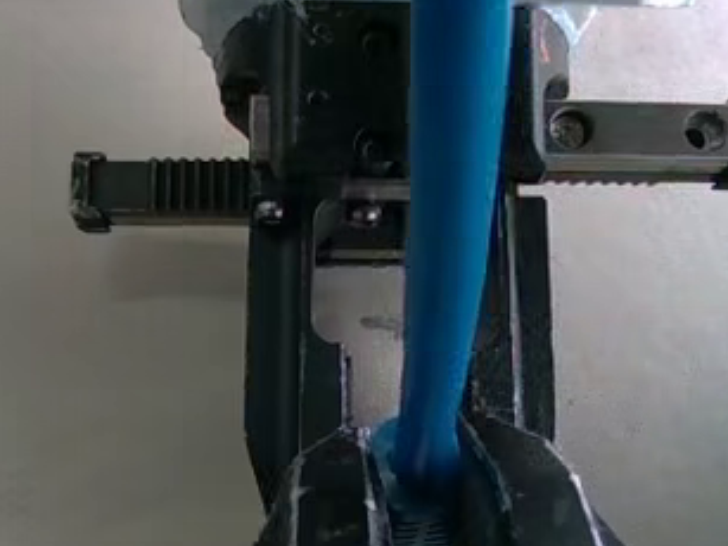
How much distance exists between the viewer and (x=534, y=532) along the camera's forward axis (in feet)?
0.229

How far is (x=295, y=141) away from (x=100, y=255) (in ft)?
0.223

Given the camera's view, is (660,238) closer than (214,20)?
No

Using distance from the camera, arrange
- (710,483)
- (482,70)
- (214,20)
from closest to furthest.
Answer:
(482,70), (214,20), (710,483)

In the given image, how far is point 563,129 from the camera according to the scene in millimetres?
135

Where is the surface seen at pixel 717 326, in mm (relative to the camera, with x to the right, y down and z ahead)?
(68, 10, 182)

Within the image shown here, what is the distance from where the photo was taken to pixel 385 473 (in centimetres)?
8.7

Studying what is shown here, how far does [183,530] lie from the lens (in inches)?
5.76

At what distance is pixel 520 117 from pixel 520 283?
23 millimetres

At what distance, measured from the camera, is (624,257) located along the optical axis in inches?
7.40

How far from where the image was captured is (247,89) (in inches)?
5.09

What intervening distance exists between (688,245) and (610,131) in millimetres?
65

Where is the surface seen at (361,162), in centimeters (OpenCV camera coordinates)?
(0.0, -1.4, 12.0)

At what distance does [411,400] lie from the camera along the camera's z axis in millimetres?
82

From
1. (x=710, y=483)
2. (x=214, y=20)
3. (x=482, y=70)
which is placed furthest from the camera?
(x=710, y=483)

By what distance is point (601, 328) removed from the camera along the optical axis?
0.178 m

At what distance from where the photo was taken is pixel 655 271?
7.36 inches

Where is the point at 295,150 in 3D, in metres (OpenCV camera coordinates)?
(-0.009, -0.015, 0.118)

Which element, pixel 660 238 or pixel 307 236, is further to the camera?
pixel 660 238

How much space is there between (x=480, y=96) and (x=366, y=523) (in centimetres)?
3.3

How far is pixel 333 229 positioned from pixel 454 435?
0.058 meters

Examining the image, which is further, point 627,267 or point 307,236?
point 627,267

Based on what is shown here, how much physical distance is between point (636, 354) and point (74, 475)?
10.3 cm
